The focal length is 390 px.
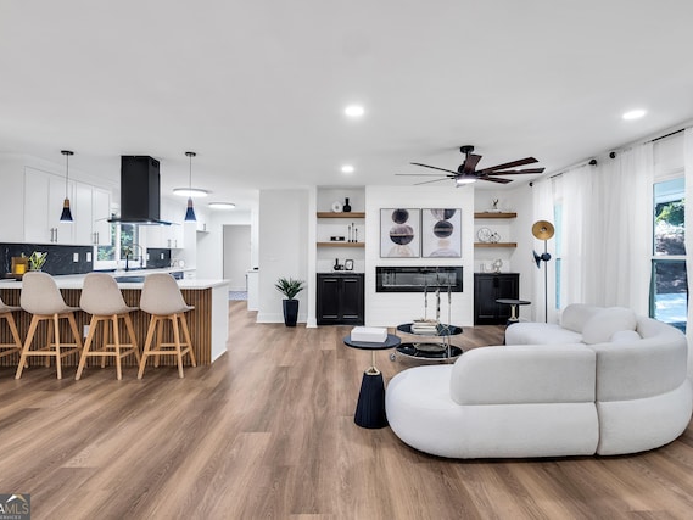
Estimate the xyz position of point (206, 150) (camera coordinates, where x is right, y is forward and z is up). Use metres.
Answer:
(-1.68, 4.64, 1.31)

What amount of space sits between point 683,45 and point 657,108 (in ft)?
3.95

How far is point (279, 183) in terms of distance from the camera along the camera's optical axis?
262 inches

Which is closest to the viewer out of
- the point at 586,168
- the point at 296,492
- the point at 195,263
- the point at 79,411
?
the point at 296,492

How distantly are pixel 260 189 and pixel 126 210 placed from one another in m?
2.67

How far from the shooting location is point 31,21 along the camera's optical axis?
81.5 inches

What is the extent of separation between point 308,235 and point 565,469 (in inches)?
213

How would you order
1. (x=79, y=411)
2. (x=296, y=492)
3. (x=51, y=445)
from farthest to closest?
(x=79, y=411), (x=51, y=445), (x=296, y=492)

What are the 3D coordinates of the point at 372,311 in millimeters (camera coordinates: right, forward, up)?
(452, 6935, -911)

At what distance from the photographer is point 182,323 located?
4.23 m

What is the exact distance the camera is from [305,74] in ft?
8.81

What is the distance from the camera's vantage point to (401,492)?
207cm

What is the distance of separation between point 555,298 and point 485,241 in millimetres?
1741

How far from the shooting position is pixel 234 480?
7.12ft

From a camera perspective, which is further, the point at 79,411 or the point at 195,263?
the point at 195,263

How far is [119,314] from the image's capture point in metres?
3.99

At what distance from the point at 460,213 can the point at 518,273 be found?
1.50 metres

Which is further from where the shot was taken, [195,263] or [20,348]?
[195,263]

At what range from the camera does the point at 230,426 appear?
284cm

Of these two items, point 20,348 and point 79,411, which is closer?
point 79,411

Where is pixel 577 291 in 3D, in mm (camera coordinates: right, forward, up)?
(3097, 5247, -424)

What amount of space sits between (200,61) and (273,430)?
2.56 m

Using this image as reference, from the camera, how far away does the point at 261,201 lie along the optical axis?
7236 millimetres
